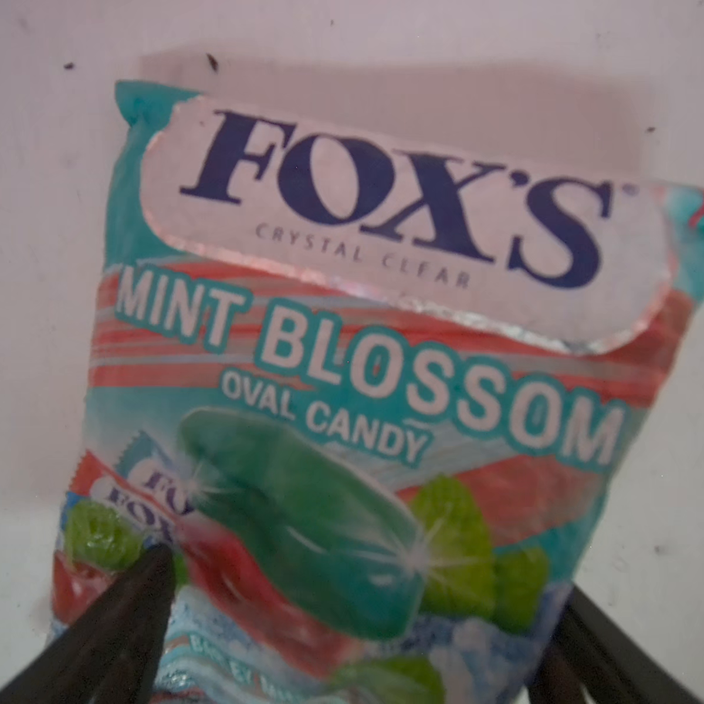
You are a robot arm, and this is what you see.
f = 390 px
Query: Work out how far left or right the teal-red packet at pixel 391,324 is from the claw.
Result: The off-center distance of the teal-red packet at pixel 391,324 from the gripper centerline is 1.1 centimetres to the right.
